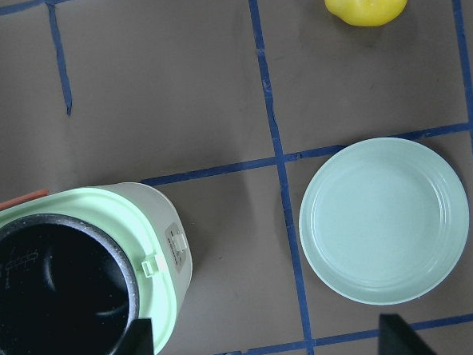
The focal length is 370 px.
How far ahead, along the approach direction, is the cooker at (74, 294) from the gripper fingers? (Unit: meters)
~0.24 meters
Q: lateral offset of the cooker at (74, 294) from the end effector's fingertips. (Unit: meters)
0.19 meters left
